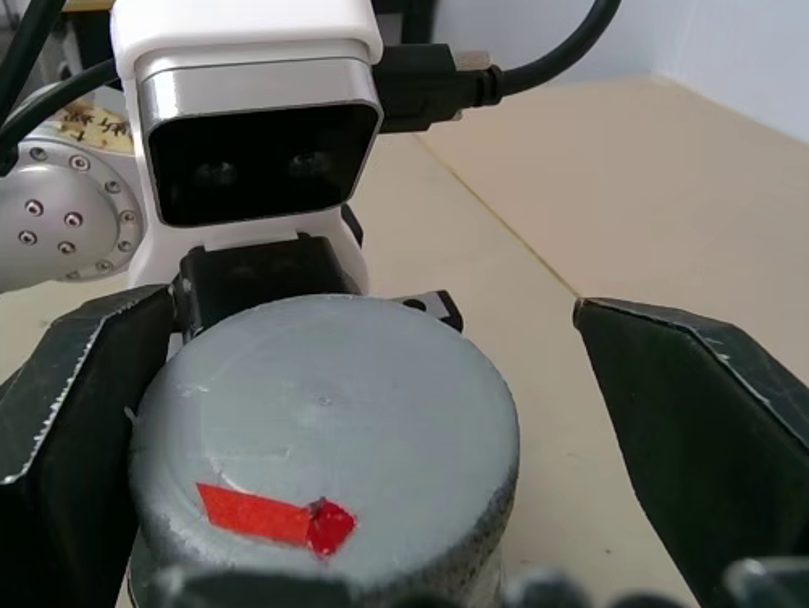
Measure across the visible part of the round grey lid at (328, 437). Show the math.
True span: about 4.6 cm
Edge pixels: (138, 416), (517, 459)
Span in the image = sqrt((517 - 138)^2 + (459 - 416)^2) = 381 px
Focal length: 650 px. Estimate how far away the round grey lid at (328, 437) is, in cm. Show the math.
Distance from the camera = focal length * true span / span in the image = 650 * 4.6 / 381 = 7.8 cm
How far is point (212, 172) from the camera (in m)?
0.118
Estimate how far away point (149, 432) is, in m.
0.075
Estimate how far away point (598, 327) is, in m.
0.094
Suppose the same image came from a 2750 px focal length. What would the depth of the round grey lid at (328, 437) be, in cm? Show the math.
Distance from the camera = focal length * true span / span in the image = 2750 * 4.6 / 381 = 33.2 cm
